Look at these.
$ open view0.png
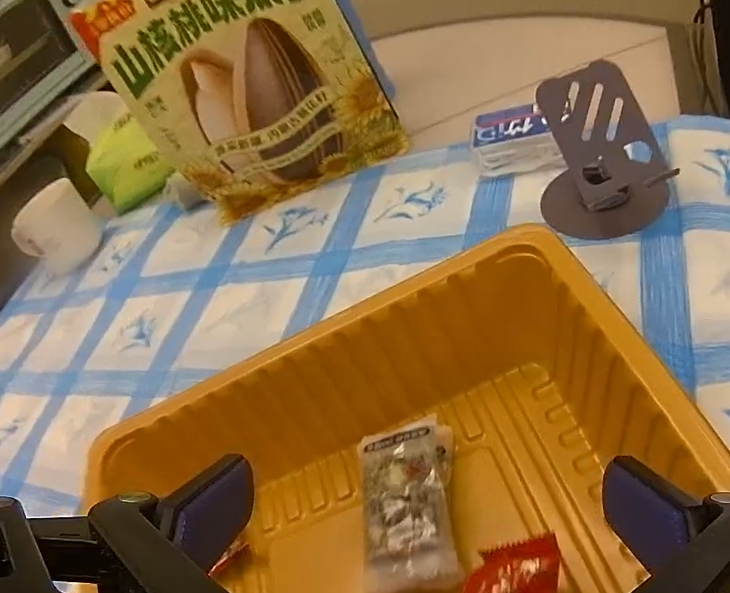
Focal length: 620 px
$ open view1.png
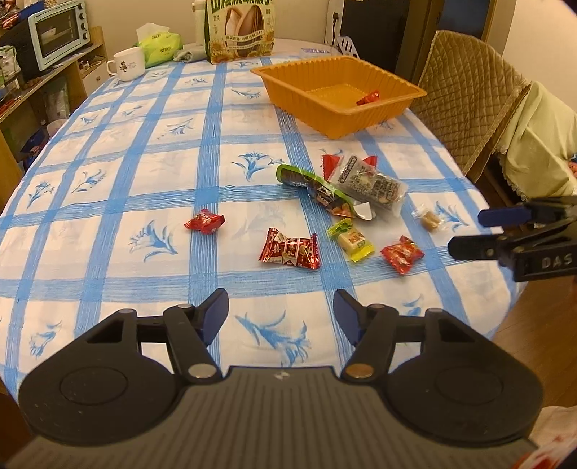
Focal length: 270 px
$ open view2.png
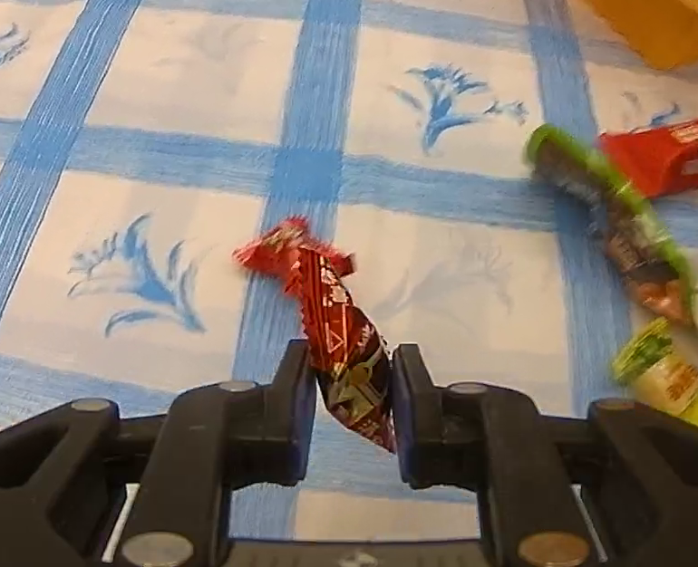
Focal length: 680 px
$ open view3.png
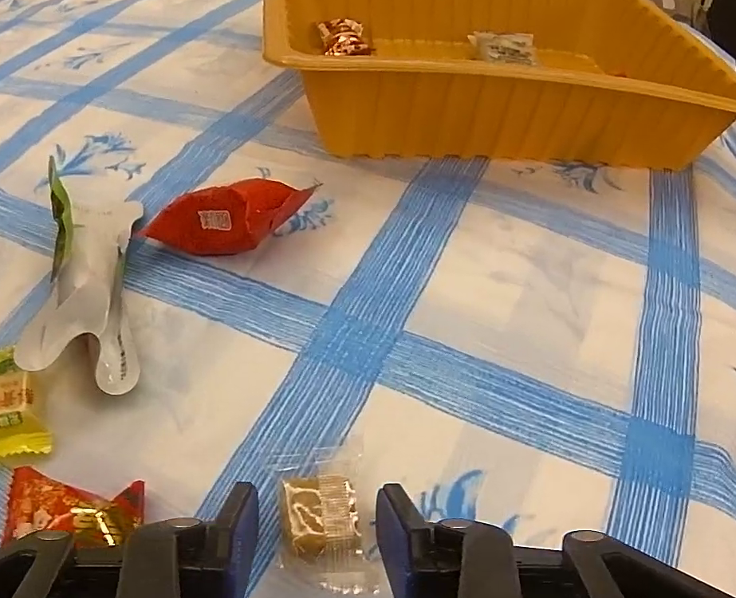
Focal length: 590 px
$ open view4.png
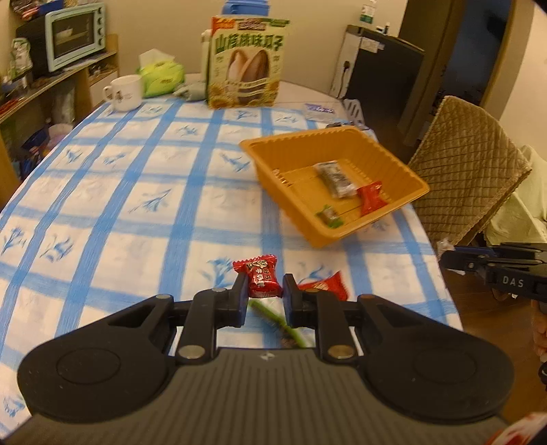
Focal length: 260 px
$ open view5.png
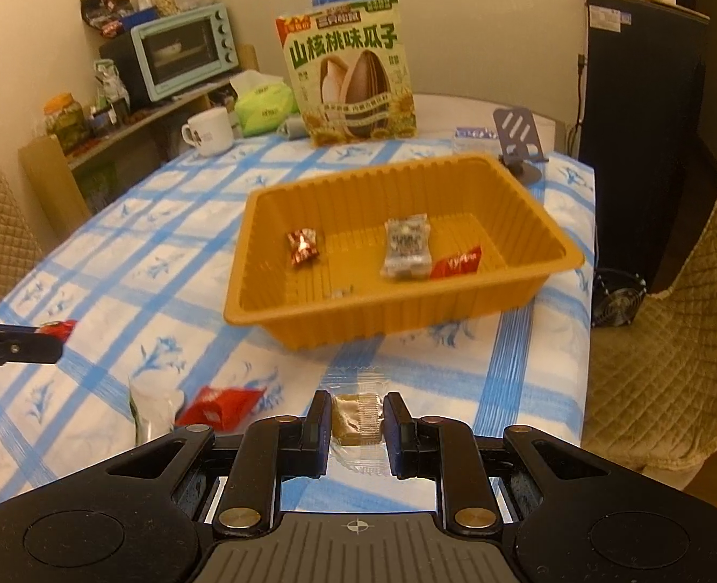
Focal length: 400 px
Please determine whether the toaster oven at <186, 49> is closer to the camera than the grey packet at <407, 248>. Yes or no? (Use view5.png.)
no

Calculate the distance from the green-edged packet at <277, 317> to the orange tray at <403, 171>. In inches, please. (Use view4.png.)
roughly 14 inches

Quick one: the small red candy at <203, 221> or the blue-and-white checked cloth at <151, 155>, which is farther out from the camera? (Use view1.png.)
The blue-and-white checked cloth.

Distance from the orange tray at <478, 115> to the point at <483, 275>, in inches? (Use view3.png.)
3 inches or so.

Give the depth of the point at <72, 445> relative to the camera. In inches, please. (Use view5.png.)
Depth: 11 inches.

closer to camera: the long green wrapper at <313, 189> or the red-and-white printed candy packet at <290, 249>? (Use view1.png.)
The red-and-white printed candy packet is closer.

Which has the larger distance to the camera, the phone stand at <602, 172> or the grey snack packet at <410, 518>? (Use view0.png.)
The more distant is the phone stand.

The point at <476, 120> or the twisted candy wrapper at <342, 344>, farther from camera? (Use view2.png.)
The point at <476, 120> is farther.

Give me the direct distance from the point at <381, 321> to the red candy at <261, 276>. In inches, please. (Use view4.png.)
I'd say 3 inches.

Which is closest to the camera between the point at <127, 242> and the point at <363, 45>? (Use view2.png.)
The point at <127, 242> is nearer the lens.

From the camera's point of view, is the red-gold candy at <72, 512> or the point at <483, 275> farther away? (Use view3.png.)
That's the point at <483, 275>.

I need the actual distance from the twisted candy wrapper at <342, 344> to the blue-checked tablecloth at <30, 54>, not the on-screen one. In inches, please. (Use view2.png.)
My estimate is 10 inches.

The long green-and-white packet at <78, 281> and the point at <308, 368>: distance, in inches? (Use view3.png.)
About 4 inches apart.

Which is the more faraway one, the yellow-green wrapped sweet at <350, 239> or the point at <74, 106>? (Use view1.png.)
Probably the point at <74, 106>.

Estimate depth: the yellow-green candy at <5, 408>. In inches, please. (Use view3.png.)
It's 7 inches away.

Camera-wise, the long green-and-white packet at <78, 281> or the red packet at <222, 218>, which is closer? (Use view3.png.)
The long green-and-white packet is the nearer one.

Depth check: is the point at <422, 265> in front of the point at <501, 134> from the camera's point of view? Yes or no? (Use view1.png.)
yes

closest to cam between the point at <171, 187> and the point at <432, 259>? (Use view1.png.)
Looks like the point at <432, 259>.

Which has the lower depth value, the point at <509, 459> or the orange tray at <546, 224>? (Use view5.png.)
the point at <509, 459>

